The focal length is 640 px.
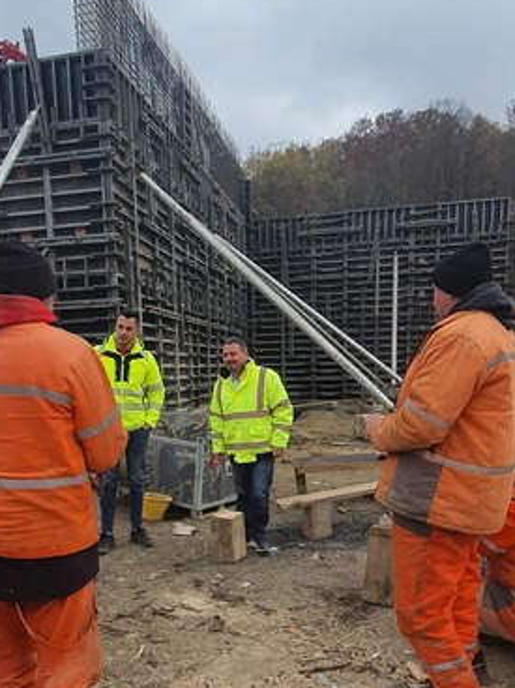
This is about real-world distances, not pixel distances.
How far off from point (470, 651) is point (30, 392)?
2.26 meters

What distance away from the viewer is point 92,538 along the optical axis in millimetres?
2248

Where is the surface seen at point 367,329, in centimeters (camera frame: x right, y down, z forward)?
(304, -26, 1854)

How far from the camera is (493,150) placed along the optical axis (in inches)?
1389

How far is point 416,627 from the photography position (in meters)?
2.78

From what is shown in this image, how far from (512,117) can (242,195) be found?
73.6 ft

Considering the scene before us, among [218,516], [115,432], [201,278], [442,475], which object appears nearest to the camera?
[115,432]

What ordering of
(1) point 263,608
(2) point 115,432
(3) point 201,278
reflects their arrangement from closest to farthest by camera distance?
(2) point 115,432
(1) point 263,608
(3) point 201,278

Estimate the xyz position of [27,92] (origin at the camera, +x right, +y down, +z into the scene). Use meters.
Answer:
(-3.48, -3.64, 10.37)

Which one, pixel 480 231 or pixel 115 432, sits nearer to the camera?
pixel 115 432

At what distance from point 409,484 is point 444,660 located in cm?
82

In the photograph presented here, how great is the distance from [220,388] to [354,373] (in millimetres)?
3989

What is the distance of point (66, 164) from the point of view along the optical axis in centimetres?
1000

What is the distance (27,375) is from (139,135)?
9.99m

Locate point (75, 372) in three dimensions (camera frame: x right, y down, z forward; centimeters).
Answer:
(-63, 11, 220)

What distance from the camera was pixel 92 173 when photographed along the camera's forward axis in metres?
9.95

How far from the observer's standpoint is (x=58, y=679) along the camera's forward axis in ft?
6.94

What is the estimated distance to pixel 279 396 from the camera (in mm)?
5717

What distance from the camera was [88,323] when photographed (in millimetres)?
9761

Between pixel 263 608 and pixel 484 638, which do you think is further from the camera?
pixel 263 608

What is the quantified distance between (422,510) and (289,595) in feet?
7.35

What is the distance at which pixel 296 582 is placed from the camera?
4929mm

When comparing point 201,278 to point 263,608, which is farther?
point 201,278
